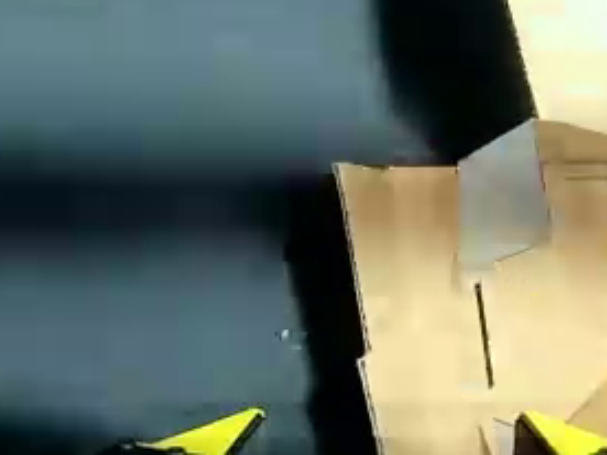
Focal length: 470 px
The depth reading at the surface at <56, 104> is 3.9 in.
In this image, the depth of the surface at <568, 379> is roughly 7.8 in.
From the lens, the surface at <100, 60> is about 4.2 in away.
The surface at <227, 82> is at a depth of 4.9 in.
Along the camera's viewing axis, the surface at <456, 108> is 6.9 in out.
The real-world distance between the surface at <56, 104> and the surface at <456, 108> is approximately 5.7 in.
